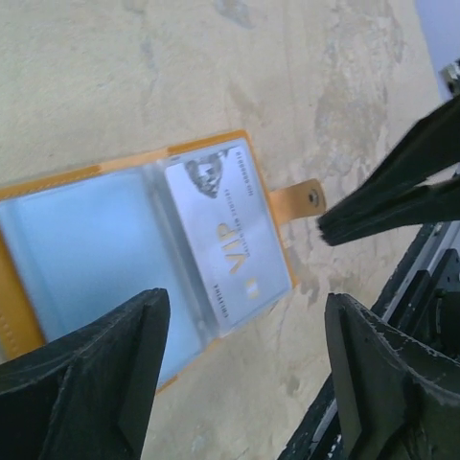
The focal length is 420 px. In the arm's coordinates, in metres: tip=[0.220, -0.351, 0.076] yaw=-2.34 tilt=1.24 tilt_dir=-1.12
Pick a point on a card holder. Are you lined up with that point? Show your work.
Card holder: at (0, 218)
Going straight down, the gripper lands at: (147, 308)
Error right in the image ~ -0.068 m
Error up in the image ~ 0.026 m
Image right, in the arm's axes = (cos(yaw), sin(yaw)) = (cos(-2.34), sin(-2.34)) = (-0.696, -0.718)
Image up, in the arm's axes = (-sin(yaw), cos(yaw)) = (0.718, -0.696)
Move = error right * image right + error up * image up = -0.068 * (-0.696, -0.718) + 0.026 * (0.718, -0.696) = (0.066, 0.031) m
Target = tip + move = (0.220, -0.351) + (0.066, 0.031) = (0.286, -0.320) m
Distance to move = sqrt(0.066**2 + 0.031**2) = 0.073 m
Lined up (within 0.02 m)? 0.073 >= 0.02, so no
